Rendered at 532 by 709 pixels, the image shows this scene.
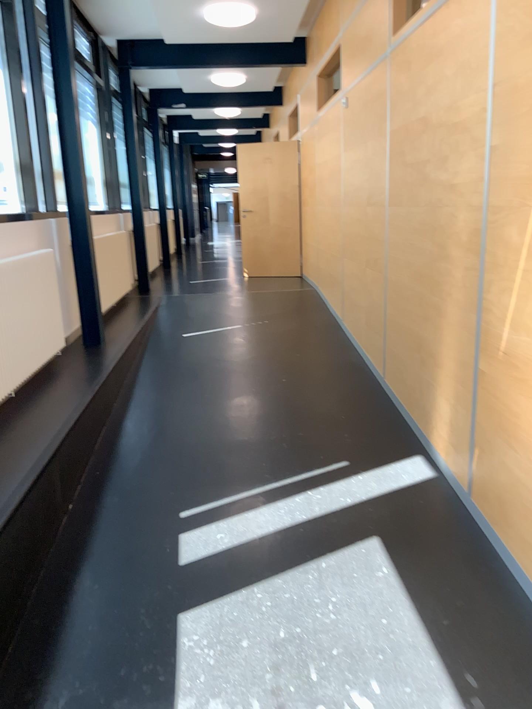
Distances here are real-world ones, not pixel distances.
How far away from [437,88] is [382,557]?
235 centimetres

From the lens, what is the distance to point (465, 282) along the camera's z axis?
9.21 feet

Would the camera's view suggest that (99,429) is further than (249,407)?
No

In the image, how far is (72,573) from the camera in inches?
102

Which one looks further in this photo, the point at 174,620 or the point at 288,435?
the point at 288,435

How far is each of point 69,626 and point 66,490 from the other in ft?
2.67

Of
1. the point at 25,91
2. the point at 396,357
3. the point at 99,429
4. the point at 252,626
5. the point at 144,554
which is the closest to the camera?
the point at 252,626

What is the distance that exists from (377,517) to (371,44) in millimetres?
3408

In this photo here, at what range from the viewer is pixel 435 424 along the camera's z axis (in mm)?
3328

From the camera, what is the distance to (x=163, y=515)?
118 inches

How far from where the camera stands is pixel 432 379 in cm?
335

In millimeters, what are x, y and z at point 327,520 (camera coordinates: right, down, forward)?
(307, 859, 2910)

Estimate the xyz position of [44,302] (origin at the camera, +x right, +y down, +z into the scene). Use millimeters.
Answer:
(-1513, -308, 4047)

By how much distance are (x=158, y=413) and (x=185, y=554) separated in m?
1.60

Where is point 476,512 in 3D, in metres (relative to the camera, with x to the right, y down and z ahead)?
(1.01, 0.79, 2.81)

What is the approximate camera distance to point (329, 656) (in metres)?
2.11

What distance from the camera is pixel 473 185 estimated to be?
2.66 m

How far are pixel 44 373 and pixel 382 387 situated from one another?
2.44 metres

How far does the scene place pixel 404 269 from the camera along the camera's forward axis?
12.5 ft

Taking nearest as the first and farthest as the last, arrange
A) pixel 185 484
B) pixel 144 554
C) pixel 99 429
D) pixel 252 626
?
pixel 252 626
pixel 144 554
pixel 185 484
pixel 99 429

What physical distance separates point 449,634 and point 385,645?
25 centimetres

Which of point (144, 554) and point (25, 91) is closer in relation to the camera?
point (144, 554)

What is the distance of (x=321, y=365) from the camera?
4.99 metres
